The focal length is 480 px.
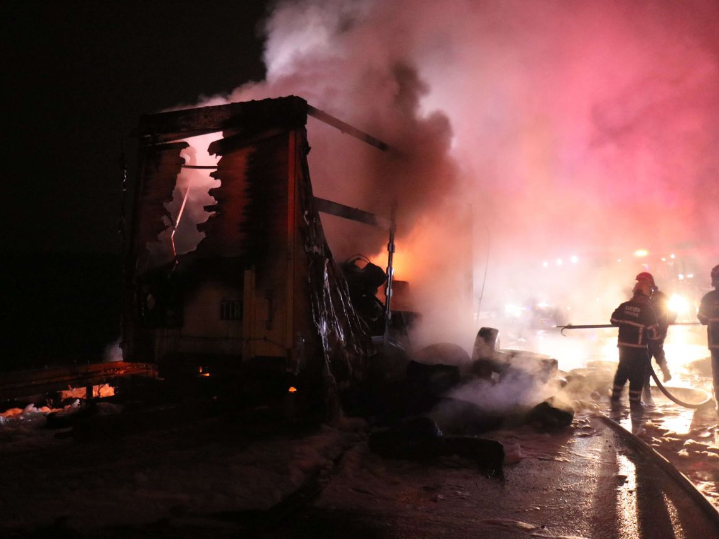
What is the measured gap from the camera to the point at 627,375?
6.48 meters

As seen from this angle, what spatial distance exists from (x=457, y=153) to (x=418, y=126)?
1.46m

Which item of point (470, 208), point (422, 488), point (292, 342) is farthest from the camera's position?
point (470, 208)

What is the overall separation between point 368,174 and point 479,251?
4885 millimetres

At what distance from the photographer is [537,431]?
16.3ft

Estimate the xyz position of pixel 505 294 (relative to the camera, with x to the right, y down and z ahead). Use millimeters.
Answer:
(7868, 1351, 25877)

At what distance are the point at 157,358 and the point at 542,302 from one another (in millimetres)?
22321

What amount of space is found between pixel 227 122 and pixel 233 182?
642 millimetres

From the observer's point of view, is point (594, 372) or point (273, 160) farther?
point (594, 372)

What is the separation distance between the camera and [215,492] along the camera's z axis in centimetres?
319

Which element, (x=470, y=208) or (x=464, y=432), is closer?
(x=464, y=432)

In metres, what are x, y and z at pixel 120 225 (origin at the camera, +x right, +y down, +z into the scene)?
(-2.76, -0.51, 5.47)

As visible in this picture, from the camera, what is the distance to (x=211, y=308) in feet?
17.0

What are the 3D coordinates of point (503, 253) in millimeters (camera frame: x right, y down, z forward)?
(6563, -764, 21964)

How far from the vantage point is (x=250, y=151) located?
5.11m

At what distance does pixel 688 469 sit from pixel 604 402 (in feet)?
8.95

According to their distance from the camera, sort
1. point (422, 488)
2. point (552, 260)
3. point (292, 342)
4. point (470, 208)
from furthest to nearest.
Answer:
1. point (552, 260)
2. point (470, 208)
3. point (292, 342)
4. point (422, 488)

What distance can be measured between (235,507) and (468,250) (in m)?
7.67

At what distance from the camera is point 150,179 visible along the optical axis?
18.4 ft

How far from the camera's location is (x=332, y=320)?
5246 mm

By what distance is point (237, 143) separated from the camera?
517 centimetres

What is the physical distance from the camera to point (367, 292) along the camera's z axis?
281 inches

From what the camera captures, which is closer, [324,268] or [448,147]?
[324,268]
